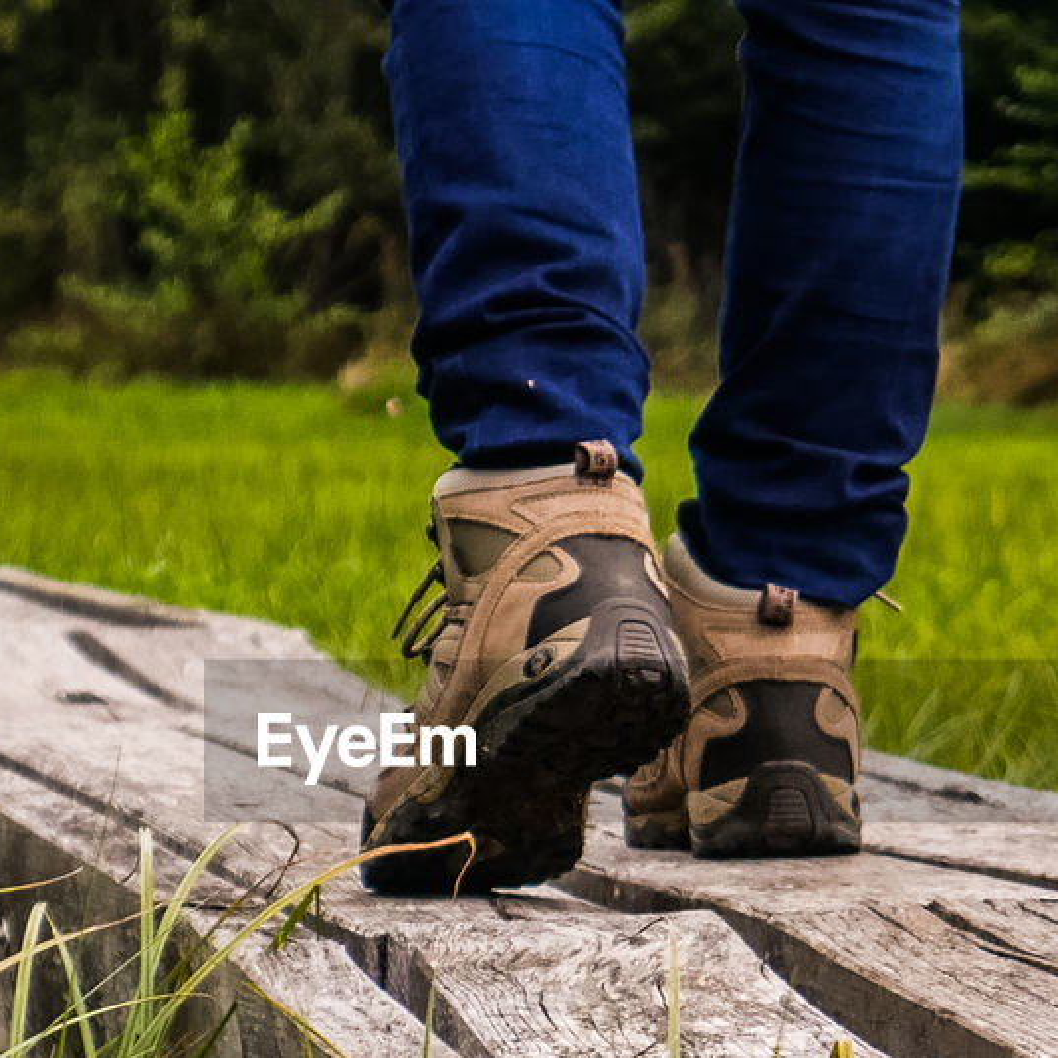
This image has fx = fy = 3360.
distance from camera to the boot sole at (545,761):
159 centimeters
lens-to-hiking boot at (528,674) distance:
157 centimeters
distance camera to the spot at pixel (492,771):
159 centimeters
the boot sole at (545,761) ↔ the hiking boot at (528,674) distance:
4 centimeters
